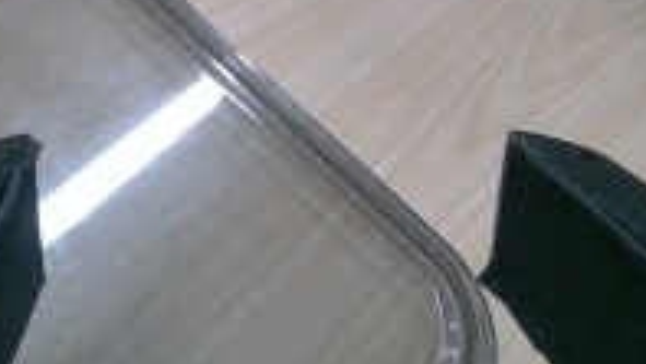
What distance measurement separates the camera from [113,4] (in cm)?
19.5

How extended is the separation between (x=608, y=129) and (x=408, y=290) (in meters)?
0.113

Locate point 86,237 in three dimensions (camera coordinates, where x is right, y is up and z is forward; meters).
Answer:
(-0.054, -0.013, 0.158)

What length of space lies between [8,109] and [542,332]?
130 mm

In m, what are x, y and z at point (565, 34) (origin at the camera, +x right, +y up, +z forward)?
(0.088, 0.055, 0.278)

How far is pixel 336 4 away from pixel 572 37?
9.7 centimetres

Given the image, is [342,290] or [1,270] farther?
[342,290]

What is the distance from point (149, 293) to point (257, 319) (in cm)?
2.6

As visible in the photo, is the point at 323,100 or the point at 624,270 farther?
the point at 323,100

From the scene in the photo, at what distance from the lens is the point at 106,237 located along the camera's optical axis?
0.525ft

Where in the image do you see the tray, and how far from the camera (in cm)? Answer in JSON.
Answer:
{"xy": [359, 185], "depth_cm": 19.7}

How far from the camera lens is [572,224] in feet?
0.292

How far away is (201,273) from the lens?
166 millimetres

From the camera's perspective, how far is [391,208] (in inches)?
7.77

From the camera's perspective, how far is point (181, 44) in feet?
0.651

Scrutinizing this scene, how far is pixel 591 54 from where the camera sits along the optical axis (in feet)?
0.913

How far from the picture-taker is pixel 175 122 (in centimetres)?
18.4

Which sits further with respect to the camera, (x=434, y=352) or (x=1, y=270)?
(x=434, y=352)
